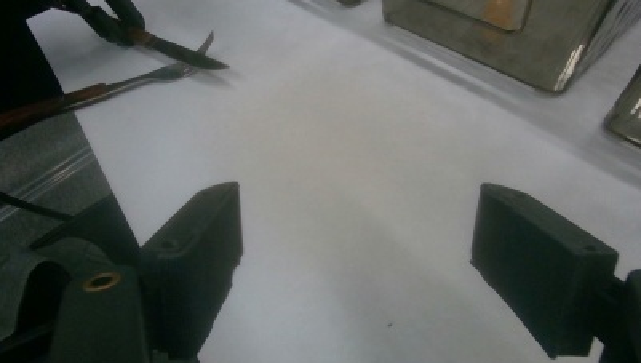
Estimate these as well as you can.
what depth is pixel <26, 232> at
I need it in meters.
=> 1.080 meters
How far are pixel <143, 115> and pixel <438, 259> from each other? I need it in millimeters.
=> 244 millimeters
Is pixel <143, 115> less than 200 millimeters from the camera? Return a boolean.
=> False
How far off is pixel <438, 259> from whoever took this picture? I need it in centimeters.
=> 17.4 centimeters
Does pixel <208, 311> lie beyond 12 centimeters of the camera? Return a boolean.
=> False
